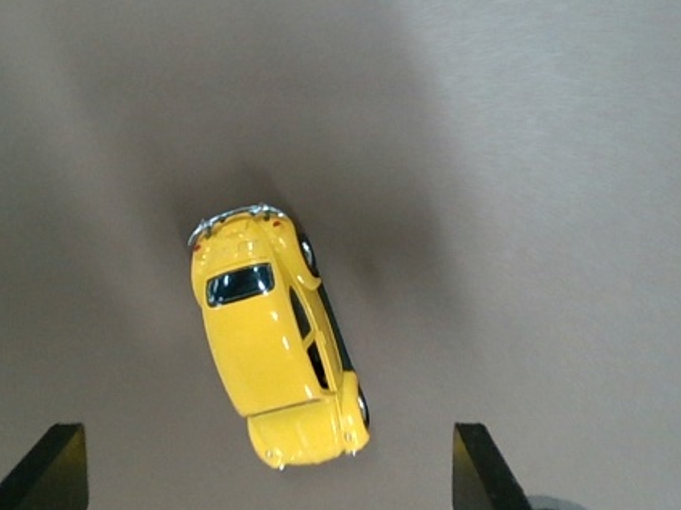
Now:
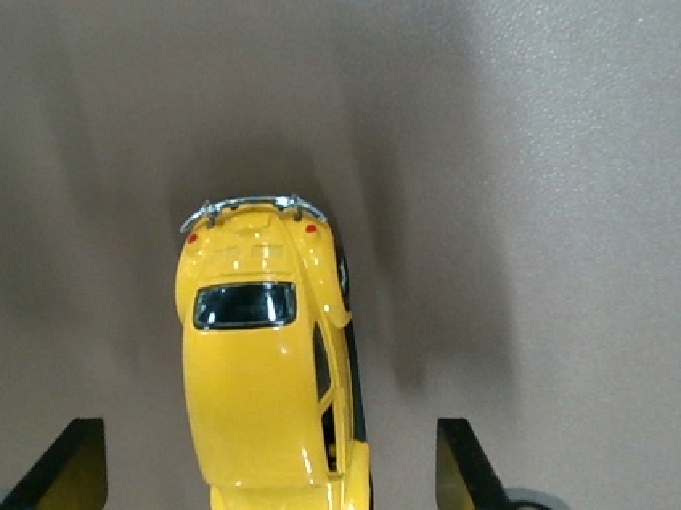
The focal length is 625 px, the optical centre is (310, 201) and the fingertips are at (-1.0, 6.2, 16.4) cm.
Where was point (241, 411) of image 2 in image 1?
[252, 358]
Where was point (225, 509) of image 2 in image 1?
[259, 434]
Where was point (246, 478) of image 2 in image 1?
[266, 405]
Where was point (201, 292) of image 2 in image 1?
[209, 282]
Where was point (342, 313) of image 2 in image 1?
[312, 279]
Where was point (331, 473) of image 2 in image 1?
[325, 391]
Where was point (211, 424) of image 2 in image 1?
[233, 372]
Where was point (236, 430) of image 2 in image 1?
[252, 374]
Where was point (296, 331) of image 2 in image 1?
[277, 295]
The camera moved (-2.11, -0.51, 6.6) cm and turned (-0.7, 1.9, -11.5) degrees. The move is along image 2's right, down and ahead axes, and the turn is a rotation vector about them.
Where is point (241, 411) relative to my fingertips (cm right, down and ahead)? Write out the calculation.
Match in image 1: (252, 358)
Lens distortion: small
Without the rotation = (252, 358) rotated by (0.7, -1.9, 11.5) degrees = (202, 334)
Disparity in y = 334 - 411 = -77 px
Pixels from centre = 334 - 201 = 133 px
Depth = (focal length × move down - pixels from centre × move ahead) / disparity = (625 × (-0.51) - 133 × 6.6) / (-77) = (-318.75 - 877.8) / (-77) = -1196.55 / (-77) = 15.5 cm
Right of the camera = (x - centre x) × depth / focal length = (241 - 310) × 15.5 / 625 = -1.7 cm
Down from the camera = (y - centre y) × depth / focal length = (411 - 201) × 15.5 / 625 = 5.2 cm
From the fingertips = (right, down, depth) - fingertips = (-1.7, 5.2, 15.5) - (-1.0, 6.2, 16.4) = (-0.7, -1.0, -0.9) cm
Would the fingertips close on that exact spot? maybe
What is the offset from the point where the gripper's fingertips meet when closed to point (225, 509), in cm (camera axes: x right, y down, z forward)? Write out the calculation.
Match in image 1: (259, 434)
Lens distortion: small
Without the rotation = (259, 434) rotated by (0.7, -1.9, 11.5) degrees = (194, 410)
Disparity in y = 410 - 509 = -99 px
Pixels from centre = 410 - 201 = 209 px
Depth = (focal length × move down - pixels from centre × move ahead) / disparity = (625 × (-0.51) - 209 × 6.6) / (-99) = (-318.75 - 1379.4) / (-99) = -1698.15 / (-99) = 17.2 cm
Right of the camera = (x - centre x) × depth / focal length = (225 - 310) × 17.2 / 625 = -2.3 cm
Down from the camera = (y - centre y) × depth / focal length = (509 - 201) × 17.2 / 625 = 8.5 cm
From the fingertips = (right, down, depth) - fingertips = (-2.3, 8.5, 17.2) - (-1.0, 6.2, 16.4) = (-1.3, 2.3, 0.8) cm
Would the fingertips close on that exact spot? no
